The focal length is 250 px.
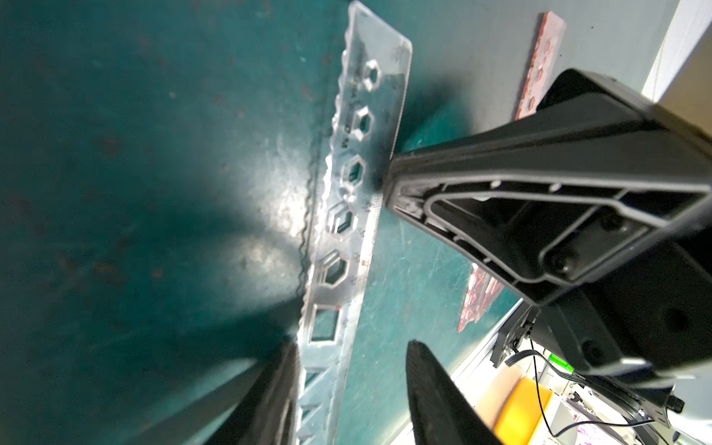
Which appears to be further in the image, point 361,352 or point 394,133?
point 361,352

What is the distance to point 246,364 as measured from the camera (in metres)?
0.08

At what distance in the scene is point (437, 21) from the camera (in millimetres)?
81

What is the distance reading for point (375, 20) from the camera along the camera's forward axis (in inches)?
2.64

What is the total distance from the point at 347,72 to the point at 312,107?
0.045 feet

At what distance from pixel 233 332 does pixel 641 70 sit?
0.48m

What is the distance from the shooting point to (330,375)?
0.11m

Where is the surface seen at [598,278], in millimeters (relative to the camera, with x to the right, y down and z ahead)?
(84, 18, 90)

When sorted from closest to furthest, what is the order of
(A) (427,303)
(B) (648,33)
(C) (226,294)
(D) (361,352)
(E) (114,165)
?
1. (E) (114,165)
2. (C) (226,294)
3. (D) (361,352)
4. (A) (427,303)
5. (B) (648,33)

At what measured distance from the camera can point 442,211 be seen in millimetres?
91

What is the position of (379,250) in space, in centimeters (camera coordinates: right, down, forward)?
(1.0, 1.1, 10.5)

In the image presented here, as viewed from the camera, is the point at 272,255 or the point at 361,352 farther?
the point at 361,352

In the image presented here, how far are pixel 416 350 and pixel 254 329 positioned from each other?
55 mm

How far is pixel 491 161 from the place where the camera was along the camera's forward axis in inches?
2.97

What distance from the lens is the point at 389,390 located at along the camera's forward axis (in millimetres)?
164

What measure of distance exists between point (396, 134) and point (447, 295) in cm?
12.1

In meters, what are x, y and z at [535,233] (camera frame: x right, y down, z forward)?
(0.068, 0.004, 0.097)

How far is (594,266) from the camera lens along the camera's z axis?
3.36 inches

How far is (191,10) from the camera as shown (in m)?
0.04

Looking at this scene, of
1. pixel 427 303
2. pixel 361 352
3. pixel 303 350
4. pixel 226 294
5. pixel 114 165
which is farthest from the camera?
pixel 427 303

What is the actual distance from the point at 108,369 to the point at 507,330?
14.52 inches

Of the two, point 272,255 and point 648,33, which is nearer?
point 272,255

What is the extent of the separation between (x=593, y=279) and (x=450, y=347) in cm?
14.7
